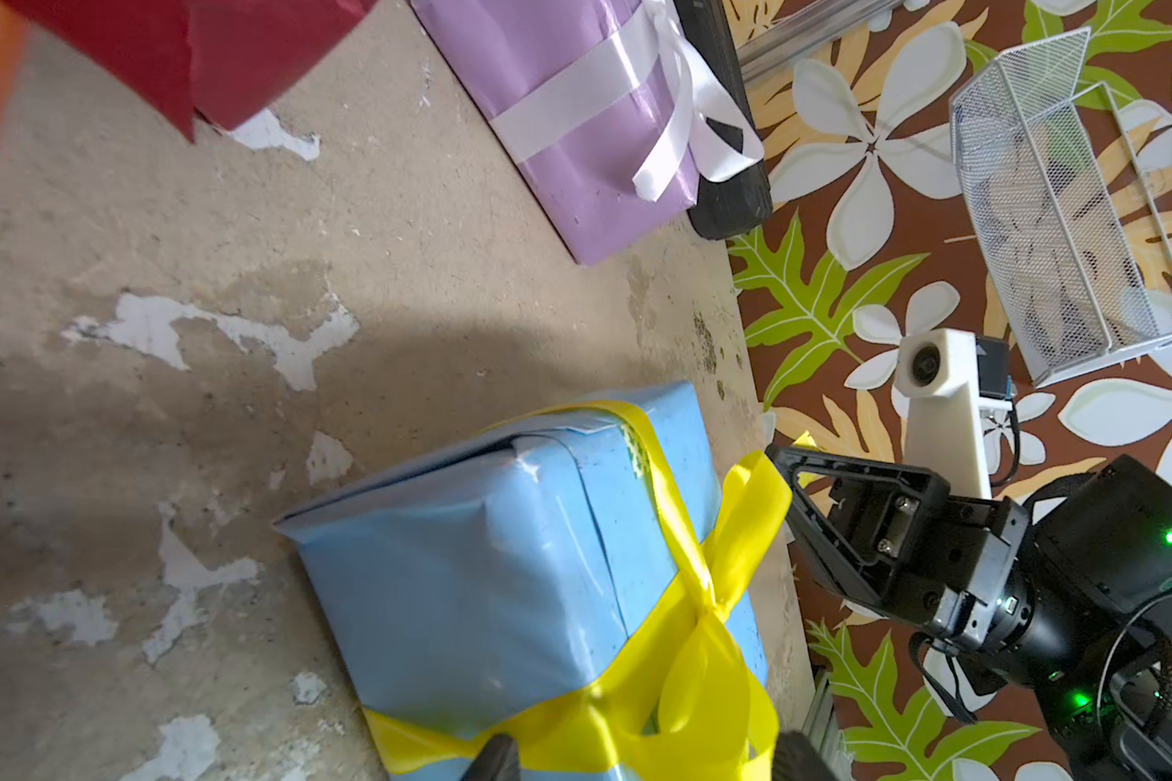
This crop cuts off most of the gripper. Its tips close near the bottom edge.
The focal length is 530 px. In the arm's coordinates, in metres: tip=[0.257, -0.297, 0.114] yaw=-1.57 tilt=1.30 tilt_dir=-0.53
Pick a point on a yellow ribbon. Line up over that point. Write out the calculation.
Yellow ribbon: at (682, 678)
Where the gripper would land: (307, 770)
Error right in the image ~ 0.040 m
Error up in the image ~ 0.020 m
Image right, in the arm's axes = (cos(yaw), sin(yaw)) = (cos(-1.57), sin(-1.57)) = (0.001, -1.000)
Image up, in the arm's axes = (-sin(yaw), cos(yaw)) = (1.000, 0.001)
Move = error right * image right + error up * image up = 0.040 * (0.001, -1.000) + 0.020 * (1.000, 0.001) = (0.020, -0.040) m
Goal = tip + move = (0.257, -0.297) + (0.020, -0.040) = (0.277, -0.337) m
Length of the move = sqrt(0.020**2 + (-0.040)**2) = 0.045 m
Lined up before moving (within 0.02 m)? 0.045 >= 0.02, so no
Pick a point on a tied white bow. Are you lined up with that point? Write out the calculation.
Tied white bow: at (607, 74)
Where the gripper would land: (307, 770)
Error right in the image ~ 0.007 m
Error up in the image ~ 0.256 m
Image right, in the arm's axes = (cos(yaw), sin(yaw)) = (cos(-1.57), sin(-1.57)) = (0.001, -1.000)
Image up, in the arm's axes = (-sin(yaw), cos(yaw)) = (1.000, 0.001)
Move = error right * image right + error up * image up = 0.007 * (0.001, -1.000) + 0.256 * (1.000, 0.001) = (0.256, -0.007) m
Goal = tip + move = (0.257, -0.297) + (0.256, -0.007) = (0.513, -0.304) m
Length of the move = sqrt(0.256**2 + (-0.007)**2) = 0.256 m
Lined up (within 0.02 m)? 0.256 >= 0.02, so no
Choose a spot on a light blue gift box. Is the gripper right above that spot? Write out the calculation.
Light blue gift box: at (492, 566)
Where the gripper would land: (307, 770)
Error right in the image ~ -0.013 m (measured in the arm's xy plane; from this camera angle, the point appears right of the landing spot)
Error up in the image ~ 0.036 m
Image right, in the arm's axes = (cos(yaw), sin(yaw)) = (cos(-1.57), sin(-1.57)) = (0.001, -1.000)
Image up, in the arm's axes = (-sin(yaw), cos(yaw)) = (1.000, 0.001)
Move = error right * image right + error up * image up = -0.013 * (0.001, -1.000) + 0.036 * (1.000, 0.001) = (0.036, 0.013) m
Goal = tip + move = (0.257, -0.297) + (0.036, 0.013) = (0.293, -0.284) m
Length of the move = sqrt(0.036**2 + 0.013**2) = 0.038 m
Lined up (within 0.02 m)? 0.038 >= 0.02, so no
